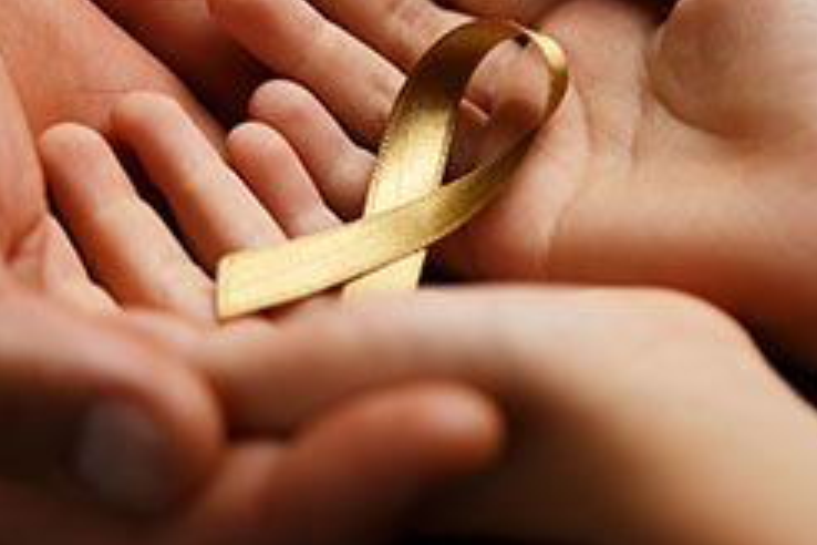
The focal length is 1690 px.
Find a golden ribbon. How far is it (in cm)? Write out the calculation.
Pixel: (396, 187)
Edges: (224, 317), (546, 38)
Size in pixels = sqrt((546 - 224)^2 + (317 - 38)^2) = 426 px
Actual size ≈ 5.3 cm
Depth = focal length * actual size / size in pixels = 1690 * 5.3 / 426 = 21.0 cm
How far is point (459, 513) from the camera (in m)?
0.168
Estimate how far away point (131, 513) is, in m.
0.161
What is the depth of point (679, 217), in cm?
20.9
